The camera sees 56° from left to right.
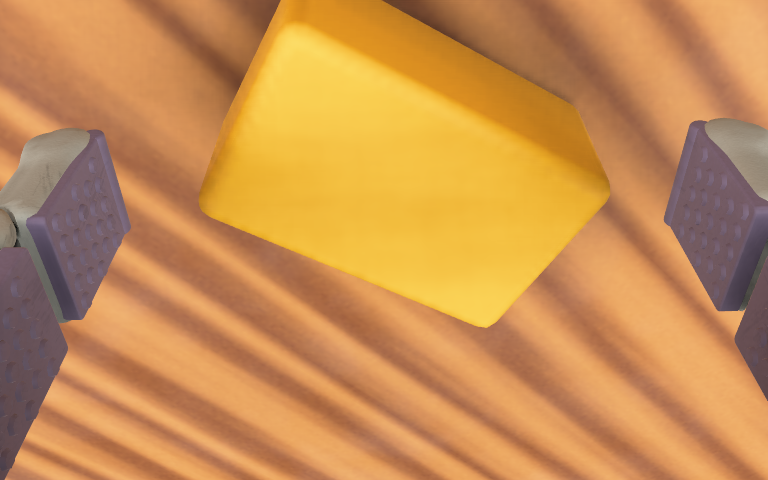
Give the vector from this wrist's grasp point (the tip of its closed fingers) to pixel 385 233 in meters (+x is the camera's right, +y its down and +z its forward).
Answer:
(-0.002, 0.011, 0.014)

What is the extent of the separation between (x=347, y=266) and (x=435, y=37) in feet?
0.175

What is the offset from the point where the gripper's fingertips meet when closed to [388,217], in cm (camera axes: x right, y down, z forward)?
(-0.1, 0.8, 1.1)

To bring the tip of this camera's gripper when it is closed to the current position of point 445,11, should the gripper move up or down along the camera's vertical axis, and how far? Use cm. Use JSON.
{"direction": "up", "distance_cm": 3.8}

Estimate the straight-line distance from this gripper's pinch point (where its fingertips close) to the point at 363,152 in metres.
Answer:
0.008

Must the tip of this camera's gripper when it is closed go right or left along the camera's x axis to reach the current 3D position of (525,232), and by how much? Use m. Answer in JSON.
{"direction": "right", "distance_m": 0.027}

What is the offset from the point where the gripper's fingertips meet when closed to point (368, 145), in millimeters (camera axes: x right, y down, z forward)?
(-5, -5, 0)

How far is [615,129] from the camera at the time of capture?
0.181 metres

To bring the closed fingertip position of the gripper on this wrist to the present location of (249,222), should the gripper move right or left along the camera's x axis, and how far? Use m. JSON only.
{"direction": "left", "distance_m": 0.030}

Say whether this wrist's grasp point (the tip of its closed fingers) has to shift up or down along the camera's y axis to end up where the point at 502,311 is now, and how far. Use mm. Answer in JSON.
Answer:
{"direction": "down", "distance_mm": 29}

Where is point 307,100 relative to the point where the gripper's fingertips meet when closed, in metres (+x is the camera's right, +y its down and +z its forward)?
(-0.016, -0.013, -0.006)

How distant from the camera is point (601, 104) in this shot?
0.177 meters

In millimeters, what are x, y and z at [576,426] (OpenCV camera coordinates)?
(68, 66, 255)

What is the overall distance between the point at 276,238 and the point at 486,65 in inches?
2.36

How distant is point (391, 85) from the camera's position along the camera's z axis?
0.434ft

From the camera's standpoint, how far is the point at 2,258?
10.3 centimetres

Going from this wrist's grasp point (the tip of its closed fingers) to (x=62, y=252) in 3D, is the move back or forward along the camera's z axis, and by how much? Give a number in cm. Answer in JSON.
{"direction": "back", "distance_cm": 2.3}

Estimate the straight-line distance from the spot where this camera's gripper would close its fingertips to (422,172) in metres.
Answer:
0.007

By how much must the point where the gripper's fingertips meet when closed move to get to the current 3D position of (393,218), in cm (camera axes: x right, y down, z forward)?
(0.0, 0.8, 1.1)

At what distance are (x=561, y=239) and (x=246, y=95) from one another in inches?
2.81
